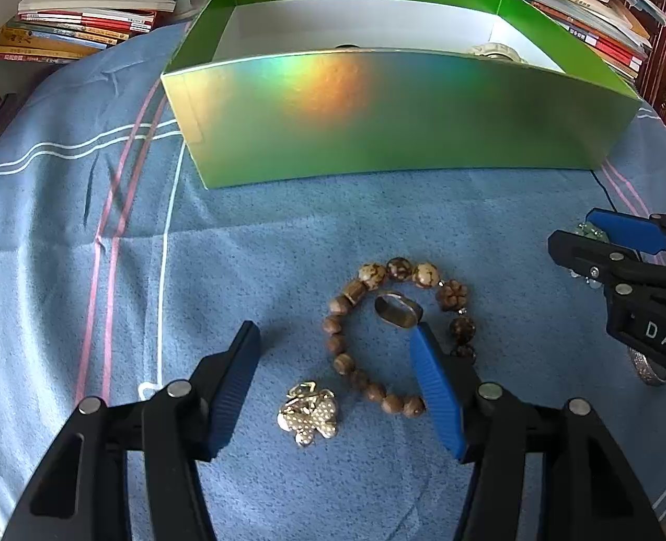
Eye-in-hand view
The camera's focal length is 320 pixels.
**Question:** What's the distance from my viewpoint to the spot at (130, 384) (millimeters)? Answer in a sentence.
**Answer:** Along the camera's viewing axis, the spot at (130, 384) is 115 mm out.

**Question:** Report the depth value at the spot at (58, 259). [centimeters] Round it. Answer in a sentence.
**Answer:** From the viewpoint of this photo, the spot at (58, 259) is 14 cm away.

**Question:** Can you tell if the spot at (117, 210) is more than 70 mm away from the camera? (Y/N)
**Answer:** Y

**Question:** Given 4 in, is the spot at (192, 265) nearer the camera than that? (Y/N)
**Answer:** N

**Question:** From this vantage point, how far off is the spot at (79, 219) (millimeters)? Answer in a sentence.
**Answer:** The range from the camera to the spot at (79, 219) is 153 mm.

